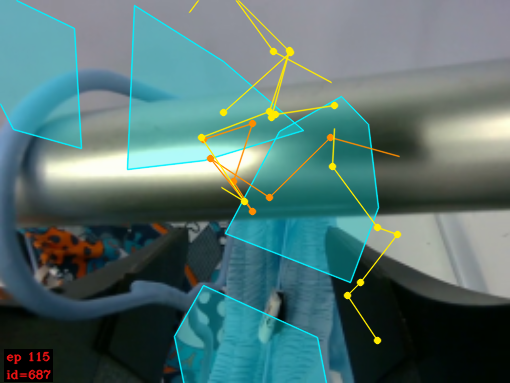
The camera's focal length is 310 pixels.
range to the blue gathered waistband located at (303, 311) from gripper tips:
3.0 in
